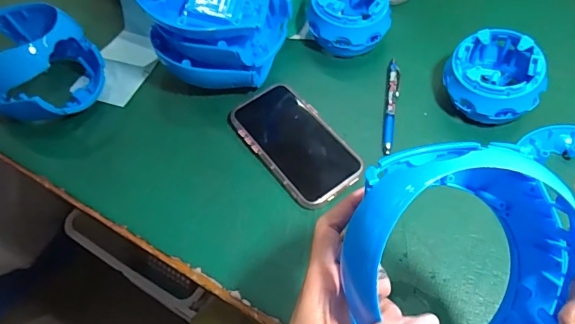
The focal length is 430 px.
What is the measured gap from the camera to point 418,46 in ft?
1.817

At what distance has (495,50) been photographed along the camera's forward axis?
49.1cm

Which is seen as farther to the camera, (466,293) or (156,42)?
(156,42)

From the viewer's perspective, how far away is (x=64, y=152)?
0.520 m

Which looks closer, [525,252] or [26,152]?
[525,252]

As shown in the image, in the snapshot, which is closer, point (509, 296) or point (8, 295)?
point (509, 296)

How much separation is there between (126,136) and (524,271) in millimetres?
447

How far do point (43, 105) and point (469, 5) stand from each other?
55.0 centimetres

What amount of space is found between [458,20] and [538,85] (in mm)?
179

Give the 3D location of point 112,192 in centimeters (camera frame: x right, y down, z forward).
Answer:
(-18.9, 3.3, 48.9)

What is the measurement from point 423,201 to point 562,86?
244 mm

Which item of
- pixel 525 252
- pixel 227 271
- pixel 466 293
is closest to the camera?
pixel 525 252

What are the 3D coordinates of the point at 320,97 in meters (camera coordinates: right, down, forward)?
(0.043, -0.080, 0.535)

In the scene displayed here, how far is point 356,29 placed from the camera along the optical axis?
51.4 cm

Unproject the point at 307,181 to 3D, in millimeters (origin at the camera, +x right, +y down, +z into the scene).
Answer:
(22, 20, 453)

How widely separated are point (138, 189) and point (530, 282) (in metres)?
0.391

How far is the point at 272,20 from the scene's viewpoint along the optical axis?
0.505 meters

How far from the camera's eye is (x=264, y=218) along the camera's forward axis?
1.428ft

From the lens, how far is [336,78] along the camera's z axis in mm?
553

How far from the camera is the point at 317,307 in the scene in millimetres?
231

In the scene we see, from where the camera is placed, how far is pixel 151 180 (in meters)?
0.492

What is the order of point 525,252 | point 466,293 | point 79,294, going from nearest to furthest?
point 525,252
point 466,293
point 79,294

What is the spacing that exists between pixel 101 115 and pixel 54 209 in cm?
60.0
